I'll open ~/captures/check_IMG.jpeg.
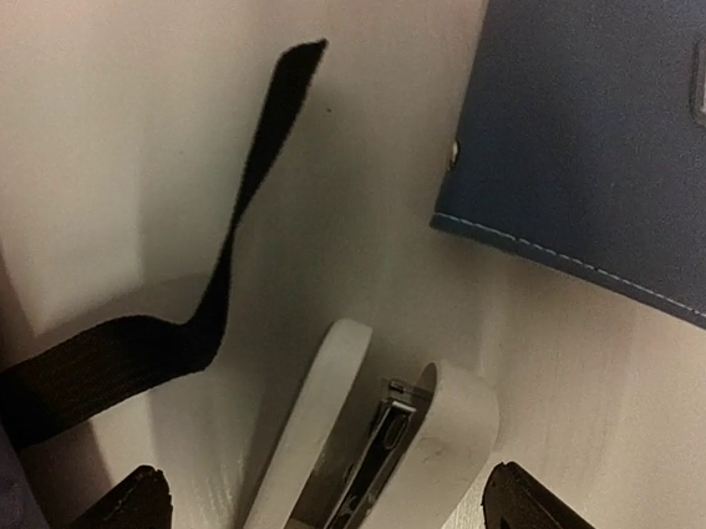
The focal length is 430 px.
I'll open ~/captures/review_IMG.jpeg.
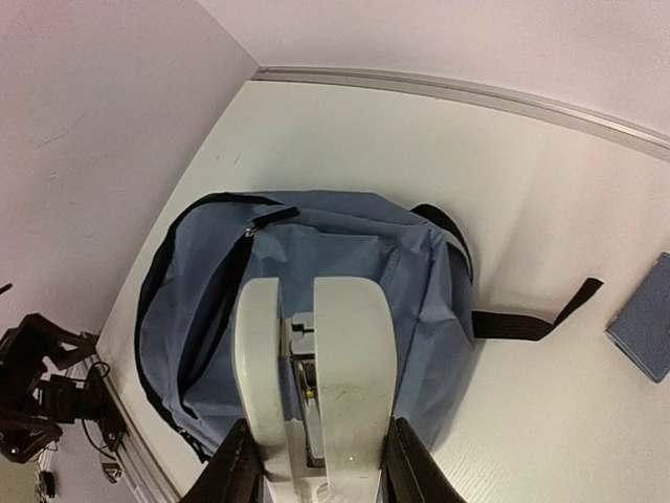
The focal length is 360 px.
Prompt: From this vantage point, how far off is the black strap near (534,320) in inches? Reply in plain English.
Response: The distance from the camera to the black strap near (534,320) is 12 inches.

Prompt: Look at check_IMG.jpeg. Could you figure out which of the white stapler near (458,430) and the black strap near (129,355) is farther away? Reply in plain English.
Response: Given the white stapler near (458,430) and the black strap near (129,355), the farther one from the lens is the black strap.

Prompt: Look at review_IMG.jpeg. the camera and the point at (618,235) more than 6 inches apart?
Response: yes

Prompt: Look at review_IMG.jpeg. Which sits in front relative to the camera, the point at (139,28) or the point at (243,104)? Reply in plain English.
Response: Of the point at (139,28) and the point at (243,104), the shallower in depth is the point at (139,28).

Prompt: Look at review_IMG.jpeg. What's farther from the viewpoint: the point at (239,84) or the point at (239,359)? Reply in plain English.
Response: Between the point at (239,84) and the point at (239,359), the more distant from the lens is the point at (239,84).

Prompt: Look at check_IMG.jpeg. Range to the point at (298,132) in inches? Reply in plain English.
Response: The z-distance from the camera to the point at (298,132) is 4 inches.

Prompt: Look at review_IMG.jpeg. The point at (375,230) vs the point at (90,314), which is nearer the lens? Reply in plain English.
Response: Between the point at (375,230) and the point at (90,314), the one that comes first in depth is the point at (375,230).

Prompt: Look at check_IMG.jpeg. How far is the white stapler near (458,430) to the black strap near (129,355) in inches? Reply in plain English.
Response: Measured in 3D, the distance from the white stapler near (458,430) to the black strap near (129,355) is 3 inches.

